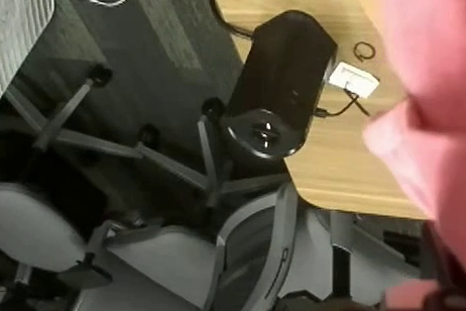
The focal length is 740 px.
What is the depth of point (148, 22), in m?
2.227
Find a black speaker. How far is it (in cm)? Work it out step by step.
Pixel: (268, 116)
Edges: (254, 154), (306, 13)
Size in pixels = sqrt((306 - 254)**2 + (154 - 13)**2) = 150 px
Actual size ~ 19.6 cm
Depth = focal length * actual size / size in pixels = 740 * 19.6 / 150 = 96.7 cm
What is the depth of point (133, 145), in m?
2.763
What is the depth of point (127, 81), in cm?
251.0
